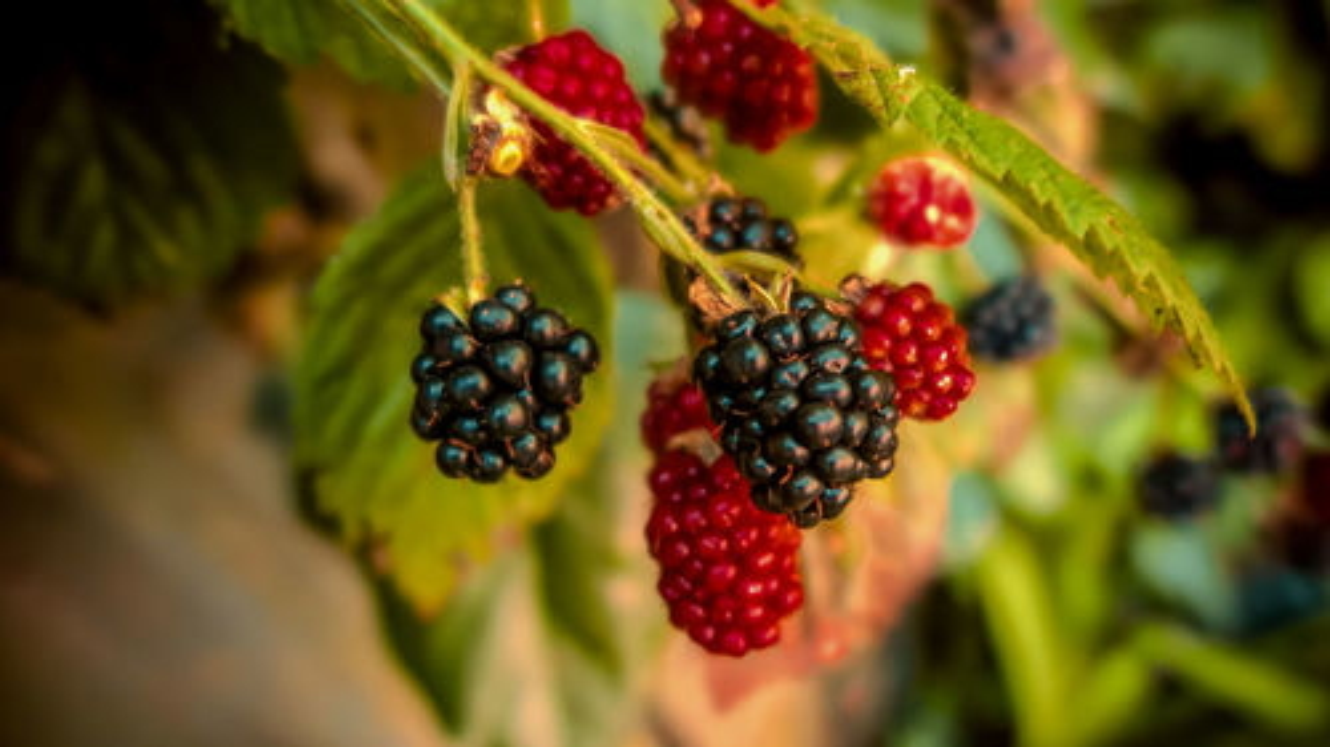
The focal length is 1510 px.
Depth ordering question: the red unripe blackberry at pixel (719,556) in front of the green serrated leaf at pixel (381,384) relative to the camera? yes
Is the ripe black blackberry at pixel (799,408) at less than 8.1 centimeters from the camera? no
How far away does the surface at (690,126) sit from the point where this was shot in cm? Leave out the unit. 17.3
distance from the green serrated leaf at pixel (381,384) to the red unripe blackberry at pixel (719,556) in cm? Leave out the unit. 5.4
